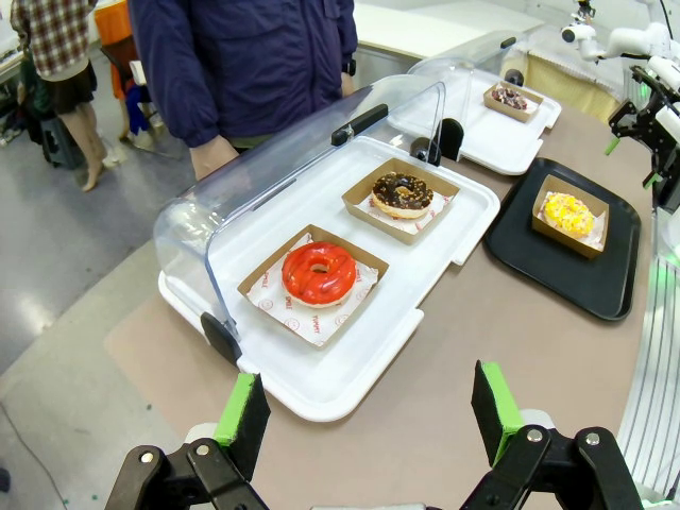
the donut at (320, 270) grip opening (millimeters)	87
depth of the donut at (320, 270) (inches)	18.6
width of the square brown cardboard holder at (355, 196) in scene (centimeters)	13.4
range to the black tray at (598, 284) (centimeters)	50.5
